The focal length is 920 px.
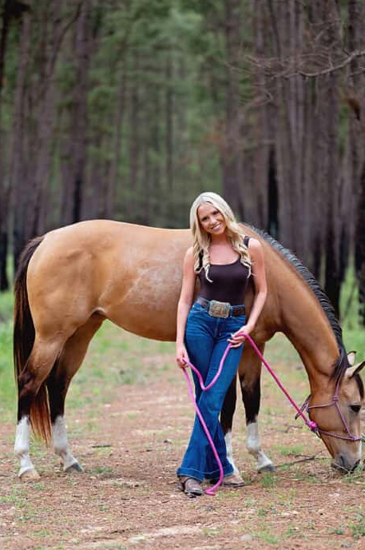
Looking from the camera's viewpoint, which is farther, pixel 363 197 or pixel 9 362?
pixel 363 197

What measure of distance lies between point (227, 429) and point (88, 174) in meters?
44.5

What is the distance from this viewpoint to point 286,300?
7.39 meters

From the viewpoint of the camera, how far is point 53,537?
5566mm

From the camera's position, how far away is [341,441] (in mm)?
7217

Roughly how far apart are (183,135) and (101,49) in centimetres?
2984

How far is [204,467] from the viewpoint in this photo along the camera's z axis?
6.85m

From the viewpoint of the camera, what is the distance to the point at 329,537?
5489 millimetres

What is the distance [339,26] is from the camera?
13219mm

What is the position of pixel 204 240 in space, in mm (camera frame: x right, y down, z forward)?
(163, -262, 6957)

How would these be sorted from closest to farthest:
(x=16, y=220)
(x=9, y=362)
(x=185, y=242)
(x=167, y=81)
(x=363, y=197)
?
(x=185, y=242) → (x=9, y=362) → (x=363, y=197) → (x=16, y=220) → (x=167, y=81)

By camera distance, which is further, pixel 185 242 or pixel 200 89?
pixel 200 89

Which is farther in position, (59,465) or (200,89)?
(200,89)

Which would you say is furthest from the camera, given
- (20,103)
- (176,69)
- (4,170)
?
(176,69)

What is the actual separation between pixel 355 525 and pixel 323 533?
0.78ft

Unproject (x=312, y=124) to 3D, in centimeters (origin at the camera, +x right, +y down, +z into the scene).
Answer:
(316, -365, 2254)

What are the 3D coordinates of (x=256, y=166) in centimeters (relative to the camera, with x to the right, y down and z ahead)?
(260, -378, 3236)

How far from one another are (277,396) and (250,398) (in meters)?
3.67

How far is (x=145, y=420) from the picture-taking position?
31.9ft

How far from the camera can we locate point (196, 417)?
6910 millimetres

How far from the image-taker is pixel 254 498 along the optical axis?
6.58m

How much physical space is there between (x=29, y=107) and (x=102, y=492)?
979 inches

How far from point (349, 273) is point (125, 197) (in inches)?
1032
